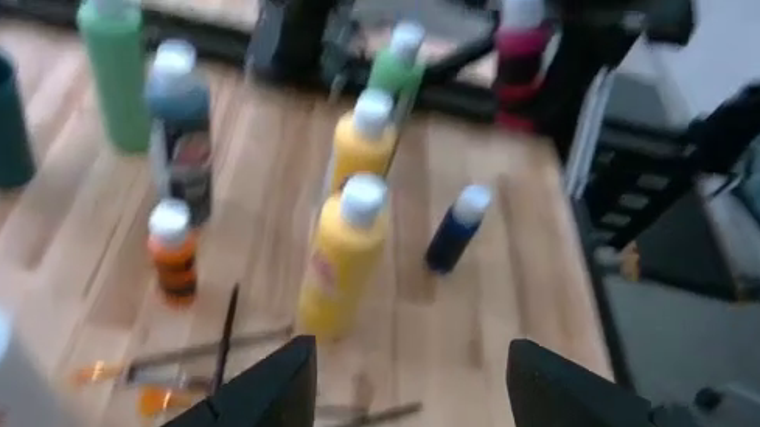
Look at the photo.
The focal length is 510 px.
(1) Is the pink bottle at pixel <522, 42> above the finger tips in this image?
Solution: Yes
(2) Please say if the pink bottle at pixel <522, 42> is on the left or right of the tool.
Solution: Right
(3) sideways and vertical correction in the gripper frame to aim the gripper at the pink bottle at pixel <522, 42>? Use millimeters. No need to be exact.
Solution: 94 millimeters to the right; 93 millimeters up
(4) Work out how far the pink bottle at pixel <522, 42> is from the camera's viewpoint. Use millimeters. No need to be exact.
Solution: Approximately 340 millimeters
